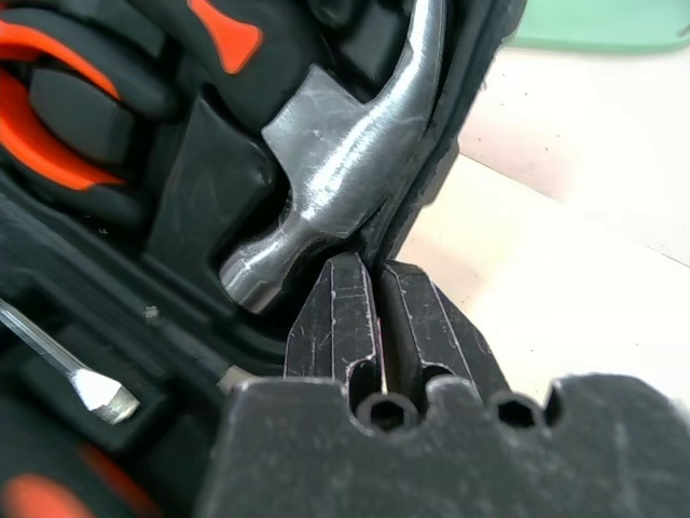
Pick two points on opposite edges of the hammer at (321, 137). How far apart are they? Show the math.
Real size ≈ 3.1 cm
Endpoints: (283, 108), (391, 190)
Size in the image = √((391 − 283)² + (190 − 108)²) = 136 px
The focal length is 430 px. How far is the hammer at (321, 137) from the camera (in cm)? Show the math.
Distance = focal length × real size ÷ size in the image = 430 × 3.1 ÷ 136 = 9.8 cm
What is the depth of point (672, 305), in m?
0.166
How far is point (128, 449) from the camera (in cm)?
12.4
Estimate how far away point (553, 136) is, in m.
0.215
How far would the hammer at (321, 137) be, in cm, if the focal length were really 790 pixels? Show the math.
Distance = focal length × real size ÷ size in the image = 790 × 3.1 ÷ 136 = 18.0 cm
